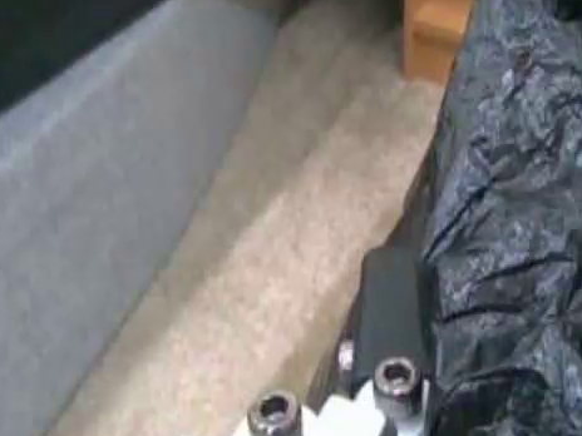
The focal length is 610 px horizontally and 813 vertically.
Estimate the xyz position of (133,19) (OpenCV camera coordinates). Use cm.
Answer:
(-13.0, -12.7, 55.1)

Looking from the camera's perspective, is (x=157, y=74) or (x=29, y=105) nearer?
(x=29, y=105)

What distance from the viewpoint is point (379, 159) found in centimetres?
71.5

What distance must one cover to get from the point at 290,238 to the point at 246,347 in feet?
0.384

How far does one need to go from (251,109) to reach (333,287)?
0.898 feet

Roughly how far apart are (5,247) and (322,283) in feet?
0.876

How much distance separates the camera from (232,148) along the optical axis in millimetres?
756

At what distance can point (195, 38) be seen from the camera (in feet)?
2.079

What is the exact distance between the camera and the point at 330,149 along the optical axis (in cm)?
73.5

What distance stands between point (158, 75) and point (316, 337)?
0.749 feet

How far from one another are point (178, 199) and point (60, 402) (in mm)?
184

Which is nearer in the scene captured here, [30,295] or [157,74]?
[30,295]

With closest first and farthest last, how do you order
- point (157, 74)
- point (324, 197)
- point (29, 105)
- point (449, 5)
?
point (29, 105) < point (157, 74) < point (324, 197) < point (449, 5)

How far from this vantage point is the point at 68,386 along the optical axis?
54.0cm

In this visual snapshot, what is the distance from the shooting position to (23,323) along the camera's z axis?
48.8 centimetres

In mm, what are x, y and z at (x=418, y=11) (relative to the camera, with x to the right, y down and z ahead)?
(167, -202, 784)

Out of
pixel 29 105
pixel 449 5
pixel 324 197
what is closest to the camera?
pixel 29 105

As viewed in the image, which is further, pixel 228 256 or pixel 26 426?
pixel 228 256

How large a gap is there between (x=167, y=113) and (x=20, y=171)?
0.165m

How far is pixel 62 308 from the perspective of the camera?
519 millimetres

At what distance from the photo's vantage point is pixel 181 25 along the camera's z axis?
0.608 metres

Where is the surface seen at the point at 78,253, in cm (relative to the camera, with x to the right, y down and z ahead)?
(-16.6, 2.2, 52.6)

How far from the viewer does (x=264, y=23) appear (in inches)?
33.29
